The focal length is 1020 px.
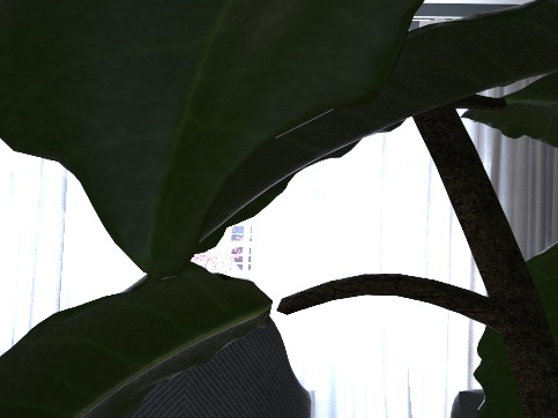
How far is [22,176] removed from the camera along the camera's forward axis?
625 centimetres

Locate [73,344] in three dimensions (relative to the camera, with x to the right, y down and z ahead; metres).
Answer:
(-0.06, 0.04, 0.28)

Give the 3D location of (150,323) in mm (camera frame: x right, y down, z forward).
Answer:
(-36, 33, 296)

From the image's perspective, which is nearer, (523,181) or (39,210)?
(523,181)

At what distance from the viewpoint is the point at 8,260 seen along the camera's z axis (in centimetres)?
614

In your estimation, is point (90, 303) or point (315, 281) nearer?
point (90, 303)

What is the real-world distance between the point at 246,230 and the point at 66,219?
41.1 inches

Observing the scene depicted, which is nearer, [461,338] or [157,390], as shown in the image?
[157,390]

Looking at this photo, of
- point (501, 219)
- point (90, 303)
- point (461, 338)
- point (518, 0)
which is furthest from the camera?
point (518, 0)

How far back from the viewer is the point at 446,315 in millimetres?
5623

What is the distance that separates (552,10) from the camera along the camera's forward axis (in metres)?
0.20

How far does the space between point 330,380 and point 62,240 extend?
68.7 inches

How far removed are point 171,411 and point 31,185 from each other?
4121 millimetres

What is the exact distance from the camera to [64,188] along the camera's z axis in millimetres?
6124

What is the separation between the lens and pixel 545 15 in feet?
0.68

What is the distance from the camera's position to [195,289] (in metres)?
0.29

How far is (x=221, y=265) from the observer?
6.31 meters

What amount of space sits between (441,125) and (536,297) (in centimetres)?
6

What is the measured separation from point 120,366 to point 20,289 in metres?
5.97

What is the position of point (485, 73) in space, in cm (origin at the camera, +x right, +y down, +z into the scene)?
(5, -3, 23)

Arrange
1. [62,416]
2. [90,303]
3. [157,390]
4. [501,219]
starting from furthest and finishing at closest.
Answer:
[157,390], [501,219], [62,416], [90,303]

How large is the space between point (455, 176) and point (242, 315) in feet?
0.27

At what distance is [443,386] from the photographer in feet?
18.2
